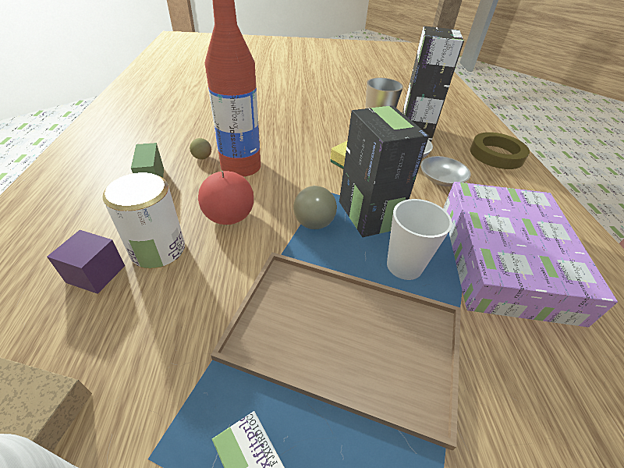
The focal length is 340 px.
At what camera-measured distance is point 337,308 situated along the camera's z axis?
0.432 m

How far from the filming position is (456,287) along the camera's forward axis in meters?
0.470

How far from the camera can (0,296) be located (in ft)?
1.389

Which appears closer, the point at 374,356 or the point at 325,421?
the point at 325,421

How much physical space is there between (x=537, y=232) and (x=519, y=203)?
0.063m

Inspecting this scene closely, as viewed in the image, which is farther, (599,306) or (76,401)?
(599,306)

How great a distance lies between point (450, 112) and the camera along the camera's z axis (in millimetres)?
882

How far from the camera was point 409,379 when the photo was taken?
1.219 ft

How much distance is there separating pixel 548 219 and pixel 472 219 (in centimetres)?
11.6

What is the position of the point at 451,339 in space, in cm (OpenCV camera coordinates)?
(16.6, 12.6, 40.9)

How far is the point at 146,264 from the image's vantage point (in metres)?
0.455

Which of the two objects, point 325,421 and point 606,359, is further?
point 606,359

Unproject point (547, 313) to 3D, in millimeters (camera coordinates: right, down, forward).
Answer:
(294, 100, 427)

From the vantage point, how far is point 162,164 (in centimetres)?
62.9

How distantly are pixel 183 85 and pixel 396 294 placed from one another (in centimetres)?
80.9

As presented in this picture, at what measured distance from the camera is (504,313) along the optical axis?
1.434 ft

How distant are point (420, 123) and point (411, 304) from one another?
1.486ft

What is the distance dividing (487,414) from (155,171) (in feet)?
1.845

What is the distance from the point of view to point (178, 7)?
2.332 metres

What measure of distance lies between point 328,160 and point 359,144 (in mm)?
216

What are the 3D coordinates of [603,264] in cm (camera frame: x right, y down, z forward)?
(43.9, 4.6, 51.7)
